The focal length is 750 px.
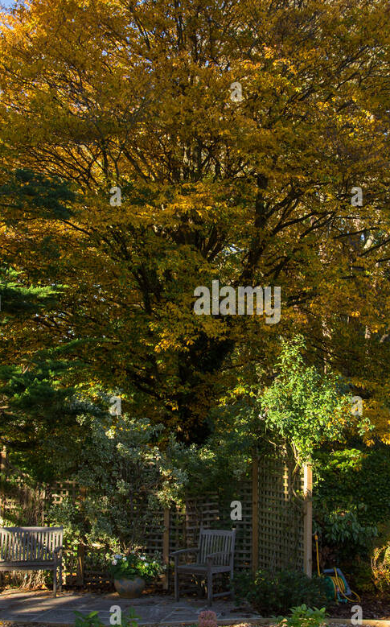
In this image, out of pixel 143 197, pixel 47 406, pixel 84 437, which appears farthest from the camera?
pixel 143 197

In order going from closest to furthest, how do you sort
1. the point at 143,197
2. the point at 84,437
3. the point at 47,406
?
1. the point at 47,406
2. the point at 84,437
3. the point at 143,197

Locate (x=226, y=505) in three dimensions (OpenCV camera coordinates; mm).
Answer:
(446, 2732, 10558)

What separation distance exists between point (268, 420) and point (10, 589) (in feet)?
14.1

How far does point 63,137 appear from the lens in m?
12.1

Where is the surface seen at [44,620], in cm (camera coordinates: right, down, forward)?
(-161, 329, 803)

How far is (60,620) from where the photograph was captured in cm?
799

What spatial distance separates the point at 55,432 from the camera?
10.2m

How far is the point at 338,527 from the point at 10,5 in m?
11.5

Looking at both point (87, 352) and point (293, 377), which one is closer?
point (293, 377)

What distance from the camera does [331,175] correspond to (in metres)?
12.5

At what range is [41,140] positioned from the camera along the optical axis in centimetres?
1202

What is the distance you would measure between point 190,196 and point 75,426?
12.6ft

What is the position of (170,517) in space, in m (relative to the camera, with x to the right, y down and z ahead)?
(-0.33, 2.85, 10.39)

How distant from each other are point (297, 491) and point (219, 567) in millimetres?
1356

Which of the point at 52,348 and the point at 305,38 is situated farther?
the point at 305,38

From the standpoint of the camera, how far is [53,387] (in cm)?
861

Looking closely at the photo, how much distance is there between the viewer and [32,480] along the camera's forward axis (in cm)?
1073

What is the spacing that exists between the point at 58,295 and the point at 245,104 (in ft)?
16.7

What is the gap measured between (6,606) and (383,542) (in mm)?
4833

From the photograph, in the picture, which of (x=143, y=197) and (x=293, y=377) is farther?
(x=143, y=197)

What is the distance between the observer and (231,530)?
32.2ft

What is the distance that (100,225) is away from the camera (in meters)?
11.9
